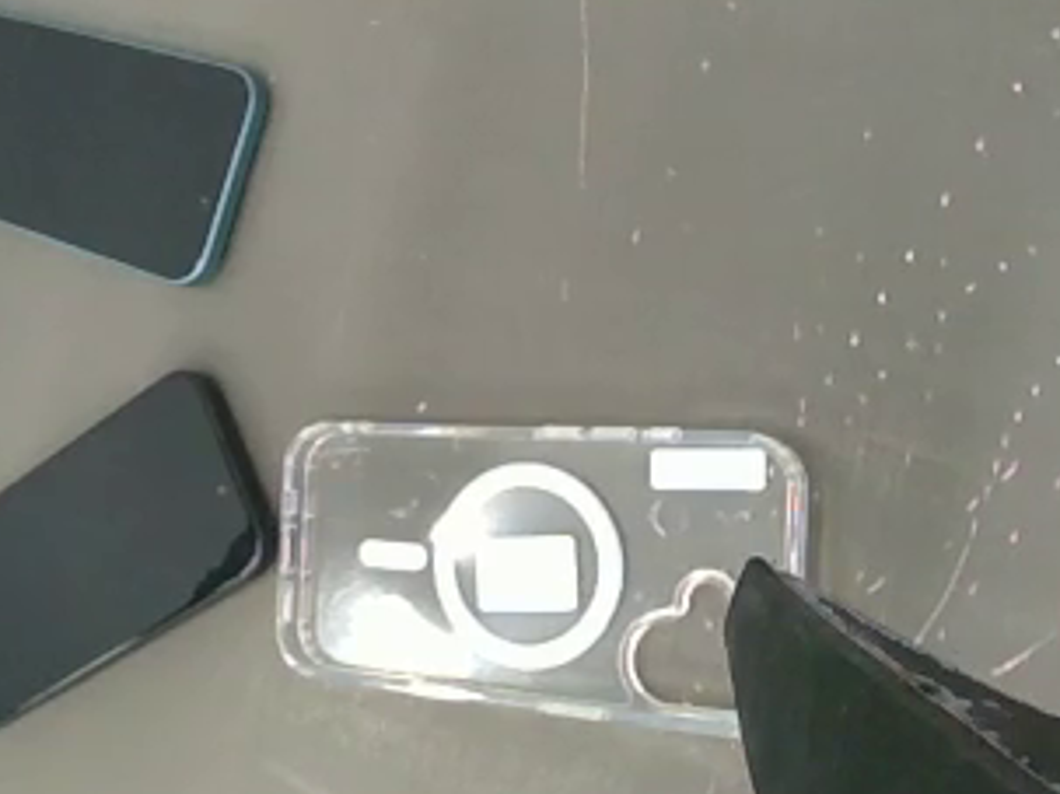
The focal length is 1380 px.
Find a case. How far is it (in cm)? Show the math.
Pixel: (547, 571)
Edge pixels: (535, 709), (549, 426)
Apparent size = √((549 − 535)² + (709 − 426)²) = 283 px
Real size ≈ 7.7 cm
Depth = focal length × real size ÷ apparent size = 1380 × 7.7 ÷ 283 = 37.5 cm
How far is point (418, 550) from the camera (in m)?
0.396
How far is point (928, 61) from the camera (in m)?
0.334
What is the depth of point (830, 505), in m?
0.339
